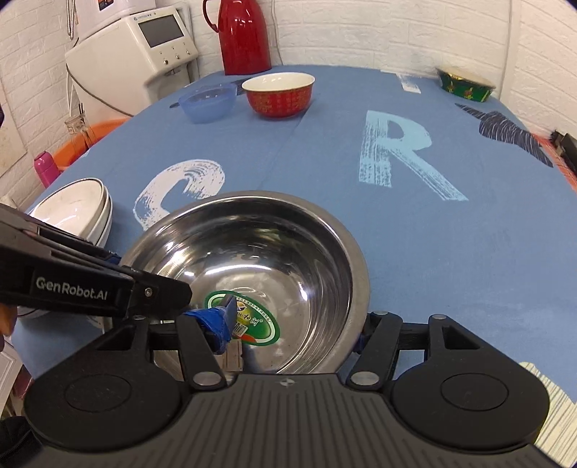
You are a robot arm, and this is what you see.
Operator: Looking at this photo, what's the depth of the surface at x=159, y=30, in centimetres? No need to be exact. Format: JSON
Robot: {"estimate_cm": 55}
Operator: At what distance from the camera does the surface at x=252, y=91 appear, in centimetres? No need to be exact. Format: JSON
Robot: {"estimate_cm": 33}
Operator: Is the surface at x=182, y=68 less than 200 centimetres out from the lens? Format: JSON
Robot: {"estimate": true}
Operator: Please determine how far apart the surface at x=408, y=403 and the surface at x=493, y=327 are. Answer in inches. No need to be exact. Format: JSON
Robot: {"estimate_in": 6}
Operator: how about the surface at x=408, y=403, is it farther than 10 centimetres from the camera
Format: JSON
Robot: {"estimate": false}
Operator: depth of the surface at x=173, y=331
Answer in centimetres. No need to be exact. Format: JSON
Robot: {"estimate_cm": 8}
